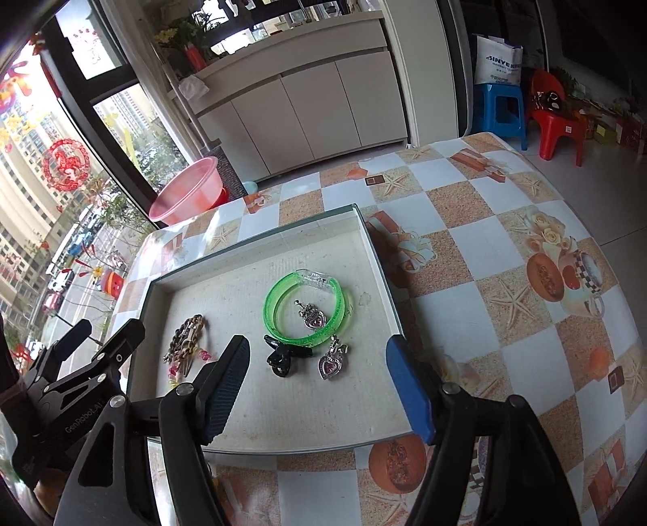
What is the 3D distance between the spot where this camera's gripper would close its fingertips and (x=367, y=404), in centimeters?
7.6

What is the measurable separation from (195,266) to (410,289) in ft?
0.80

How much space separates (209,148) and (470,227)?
52.51 inches

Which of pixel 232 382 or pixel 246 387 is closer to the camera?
pixel 232 382

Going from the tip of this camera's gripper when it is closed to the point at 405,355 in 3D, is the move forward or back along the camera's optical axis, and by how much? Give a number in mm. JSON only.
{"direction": "back", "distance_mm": 33}

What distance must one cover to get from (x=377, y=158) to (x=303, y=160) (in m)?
1.16

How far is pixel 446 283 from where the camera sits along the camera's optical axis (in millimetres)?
198

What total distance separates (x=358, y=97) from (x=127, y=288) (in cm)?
130.6

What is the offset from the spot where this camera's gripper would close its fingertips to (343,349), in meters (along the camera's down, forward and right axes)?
(0.022, 0.061, 0.020)

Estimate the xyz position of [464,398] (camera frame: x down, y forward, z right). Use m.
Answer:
(0.042, 0.067, 0.051)

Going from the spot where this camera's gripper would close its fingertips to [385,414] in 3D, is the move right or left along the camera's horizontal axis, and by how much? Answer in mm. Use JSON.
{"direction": "right", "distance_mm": 49}

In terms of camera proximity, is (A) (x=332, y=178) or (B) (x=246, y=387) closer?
(B) (x=246, y=387)

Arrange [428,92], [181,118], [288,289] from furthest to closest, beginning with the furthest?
1. [181,118]
2. [428,92]
3. [288,289]

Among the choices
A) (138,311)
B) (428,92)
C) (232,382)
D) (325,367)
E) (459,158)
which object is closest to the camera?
(232,382)

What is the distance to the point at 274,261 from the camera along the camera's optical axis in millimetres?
276

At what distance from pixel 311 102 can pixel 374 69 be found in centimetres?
38.2

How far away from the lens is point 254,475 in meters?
0.15

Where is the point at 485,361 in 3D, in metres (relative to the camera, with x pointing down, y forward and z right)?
(0.065, 0.150, 0.128)

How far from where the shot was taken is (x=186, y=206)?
32.39 inches

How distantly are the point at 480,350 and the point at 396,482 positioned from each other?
0.383 ft

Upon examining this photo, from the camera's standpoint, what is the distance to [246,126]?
115.0 centimetres

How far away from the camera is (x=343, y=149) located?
1.32m

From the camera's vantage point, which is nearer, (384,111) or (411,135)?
(384,111)

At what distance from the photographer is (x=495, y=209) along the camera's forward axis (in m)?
0.22

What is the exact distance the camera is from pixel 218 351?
0.23 meters

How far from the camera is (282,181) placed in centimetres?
147.2

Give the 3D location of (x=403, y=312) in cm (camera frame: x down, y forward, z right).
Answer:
(3.0, 19.9, 7.2)
